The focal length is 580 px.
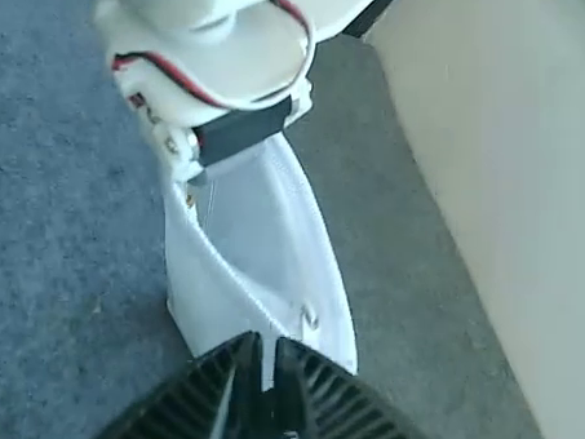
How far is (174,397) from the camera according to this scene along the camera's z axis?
103mm

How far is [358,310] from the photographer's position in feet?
1.557

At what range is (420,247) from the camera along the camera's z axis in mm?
575

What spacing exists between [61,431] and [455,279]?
0.396m

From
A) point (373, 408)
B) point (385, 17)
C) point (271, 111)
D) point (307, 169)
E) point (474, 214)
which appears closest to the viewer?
point (373, 408)

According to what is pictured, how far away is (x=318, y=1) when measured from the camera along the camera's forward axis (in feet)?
0.553

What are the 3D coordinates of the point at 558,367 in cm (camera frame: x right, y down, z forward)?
(23.5, 13.1, 50.8)

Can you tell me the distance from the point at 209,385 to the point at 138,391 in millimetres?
252

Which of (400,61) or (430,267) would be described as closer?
(430,267)

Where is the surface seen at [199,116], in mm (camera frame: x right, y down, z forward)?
(-25, -28, 158)

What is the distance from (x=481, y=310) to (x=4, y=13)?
488 mm

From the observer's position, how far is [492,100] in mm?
602

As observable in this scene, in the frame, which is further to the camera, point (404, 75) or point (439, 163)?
point (404, 75)

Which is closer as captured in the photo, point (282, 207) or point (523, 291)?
point (282, 207)

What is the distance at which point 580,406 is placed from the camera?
19.25 inches

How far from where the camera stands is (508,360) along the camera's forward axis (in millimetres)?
545

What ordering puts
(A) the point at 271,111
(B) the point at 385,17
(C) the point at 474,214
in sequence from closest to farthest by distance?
(A) the point at 271,111, (C) the point at 474,214, (B) the point at 385,17

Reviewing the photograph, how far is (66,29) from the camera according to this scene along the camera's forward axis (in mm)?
483

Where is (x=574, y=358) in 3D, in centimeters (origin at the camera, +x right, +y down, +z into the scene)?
(24.4, 12.0, 49.8)

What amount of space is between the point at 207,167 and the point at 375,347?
31.9 centimetres

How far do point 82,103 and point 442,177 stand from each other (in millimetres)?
383

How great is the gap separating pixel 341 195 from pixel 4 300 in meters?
0.313

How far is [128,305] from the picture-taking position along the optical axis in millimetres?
367
